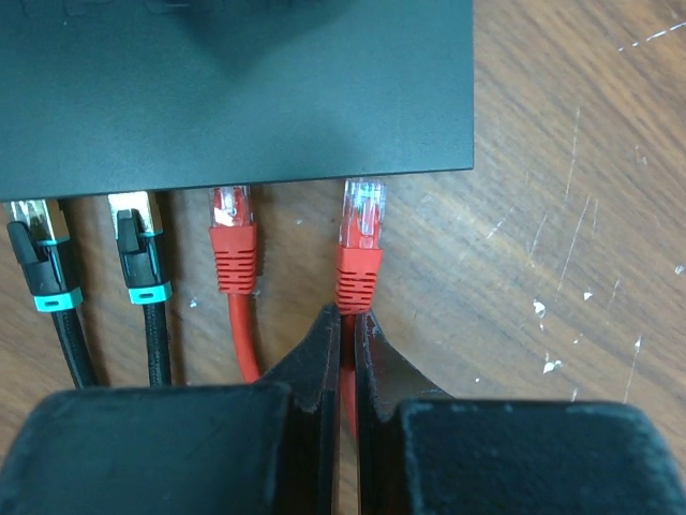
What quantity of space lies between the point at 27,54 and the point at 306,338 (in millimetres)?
99

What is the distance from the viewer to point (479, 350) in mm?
161

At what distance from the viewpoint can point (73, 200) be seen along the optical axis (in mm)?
135

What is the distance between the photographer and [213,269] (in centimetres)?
14.4

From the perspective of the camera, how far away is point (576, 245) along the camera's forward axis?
156 millimetres

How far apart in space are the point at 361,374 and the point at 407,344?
72 mm

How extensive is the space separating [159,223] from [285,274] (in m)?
0.04

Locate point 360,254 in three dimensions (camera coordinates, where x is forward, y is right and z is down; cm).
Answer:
(13.0, 0.3, -0.3)

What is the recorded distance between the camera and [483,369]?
0.533 feet

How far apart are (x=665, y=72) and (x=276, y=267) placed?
0.15 metres

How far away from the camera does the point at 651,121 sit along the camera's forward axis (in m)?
0.15

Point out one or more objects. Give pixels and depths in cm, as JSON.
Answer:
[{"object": "switch", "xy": [235, 86], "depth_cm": 10.8}]

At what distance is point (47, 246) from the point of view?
0.411 ft

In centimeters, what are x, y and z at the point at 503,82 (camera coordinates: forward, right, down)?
(14.1, 5.1, -6.1)

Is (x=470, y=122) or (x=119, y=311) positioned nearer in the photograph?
(x=470, y=122)

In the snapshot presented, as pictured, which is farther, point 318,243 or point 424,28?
point 318,243

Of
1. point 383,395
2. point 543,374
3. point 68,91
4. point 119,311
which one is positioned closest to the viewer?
point 383,395

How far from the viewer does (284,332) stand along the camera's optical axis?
15.1cm
